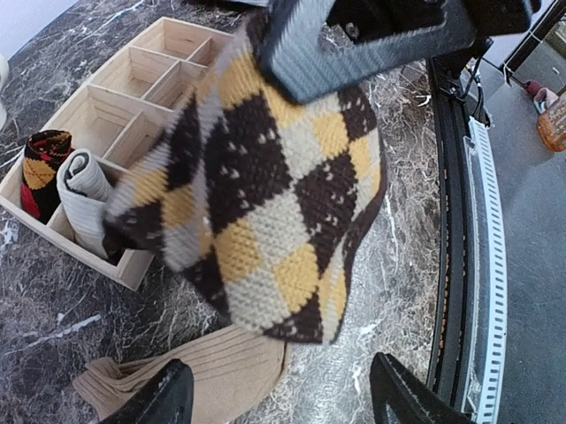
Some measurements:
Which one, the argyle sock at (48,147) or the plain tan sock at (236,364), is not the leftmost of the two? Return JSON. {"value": "the plain tan sock"}
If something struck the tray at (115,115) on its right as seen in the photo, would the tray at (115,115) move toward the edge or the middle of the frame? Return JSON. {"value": "the edge"}
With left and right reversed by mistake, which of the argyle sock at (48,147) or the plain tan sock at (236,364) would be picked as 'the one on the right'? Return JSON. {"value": "the argyle sock"}
